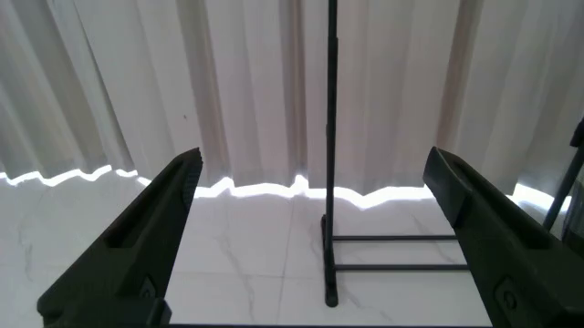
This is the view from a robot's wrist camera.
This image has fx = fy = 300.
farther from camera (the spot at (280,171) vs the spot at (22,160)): the spot at (22,160)
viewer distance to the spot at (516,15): 1.00 m
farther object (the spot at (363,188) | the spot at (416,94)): the spot at (363,188)
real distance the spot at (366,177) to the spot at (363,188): 0.05 m
